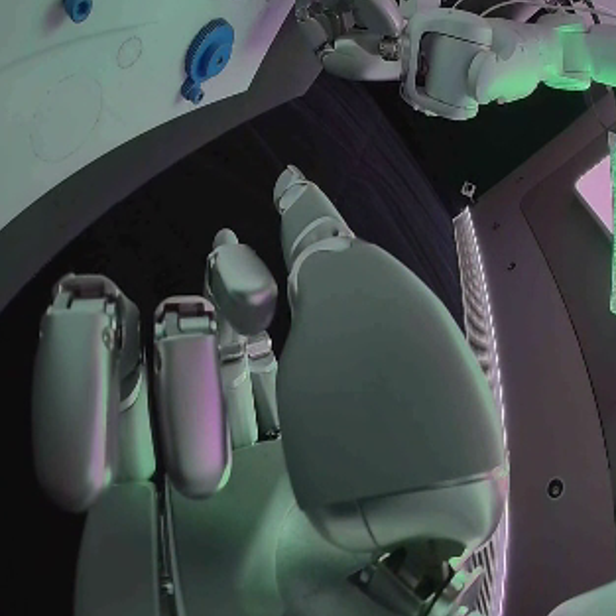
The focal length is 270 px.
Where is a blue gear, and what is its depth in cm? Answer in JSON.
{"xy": [209, 52], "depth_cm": 21.9}
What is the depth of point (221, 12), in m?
0.205
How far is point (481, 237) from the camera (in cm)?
245.1
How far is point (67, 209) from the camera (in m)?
0.208
